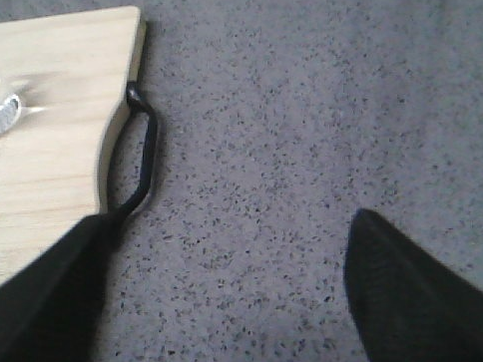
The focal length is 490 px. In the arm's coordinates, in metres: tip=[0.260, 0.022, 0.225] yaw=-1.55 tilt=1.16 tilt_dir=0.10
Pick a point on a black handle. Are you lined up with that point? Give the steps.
Black handle: at (148, 157)
Where the gripper would land if lowered straight down: below the picture
Gap right in the picture ≈ -0.064 m
Gap up in the picture ≈ 0.116 m
Picture right, in the arm's axes = (cos(yaw), sin(yaw)) = (cos(-1.55), sin(-1.55)) = (0.021, -1.000)
Picture up, in the arm's axes = (-sin(yaw), cos(yaw)) = (1.000, 0.021)
Move = gap right × picture right + gap up × picture up = -0.064 × (0.021, -1.000) + 0.116 × (1.000, 0.021) = (0.115, 0.066) m
Goal = tip + move = (0.260, 0.022) + (0.115, 0.066) = (0.375, 0.088) m
Distance to move = √(0.115² + 0.066²) = 0.133 m
Lined up (within 0.02 m)? 0.133 ≥ 0.02, so no
